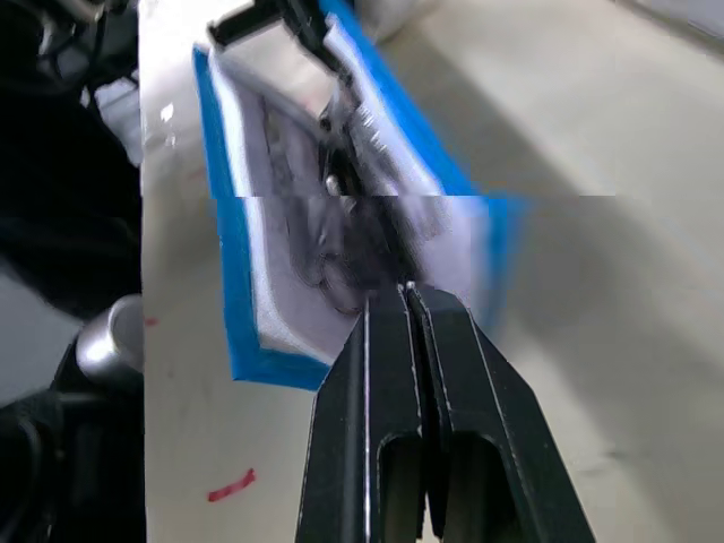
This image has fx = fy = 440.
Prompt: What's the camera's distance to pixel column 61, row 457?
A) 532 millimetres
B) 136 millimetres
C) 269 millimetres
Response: C

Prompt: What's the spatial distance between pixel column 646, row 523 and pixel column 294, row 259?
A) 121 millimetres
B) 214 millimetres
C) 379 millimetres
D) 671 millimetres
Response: A

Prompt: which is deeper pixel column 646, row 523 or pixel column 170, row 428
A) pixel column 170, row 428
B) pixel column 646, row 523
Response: A

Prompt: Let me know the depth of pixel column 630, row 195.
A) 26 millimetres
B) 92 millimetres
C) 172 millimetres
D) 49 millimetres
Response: C

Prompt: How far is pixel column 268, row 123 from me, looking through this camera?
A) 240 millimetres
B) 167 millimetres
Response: B

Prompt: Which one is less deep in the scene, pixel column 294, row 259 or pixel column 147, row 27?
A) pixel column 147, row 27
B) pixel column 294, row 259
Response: B

